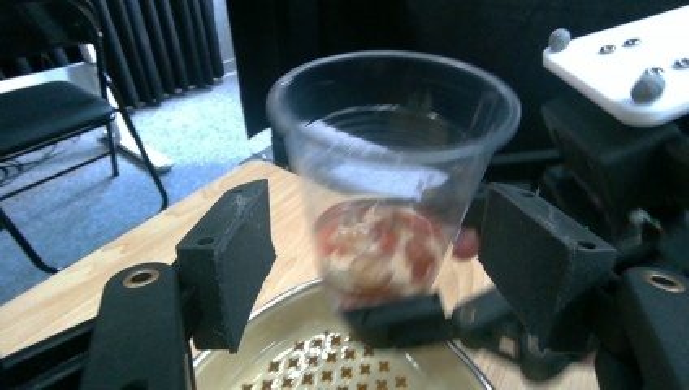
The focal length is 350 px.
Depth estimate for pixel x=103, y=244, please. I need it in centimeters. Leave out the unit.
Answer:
120.1
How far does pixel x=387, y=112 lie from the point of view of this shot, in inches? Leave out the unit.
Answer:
5.5
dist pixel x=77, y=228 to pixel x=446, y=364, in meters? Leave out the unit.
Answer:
1.470
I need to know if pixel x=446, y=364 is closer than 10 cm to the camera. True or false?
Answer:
False
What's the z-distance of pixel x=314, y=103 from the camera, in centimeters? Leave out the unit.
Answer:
12.9
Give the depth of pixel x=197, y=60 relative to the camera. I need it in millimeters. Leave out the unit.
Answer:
2158
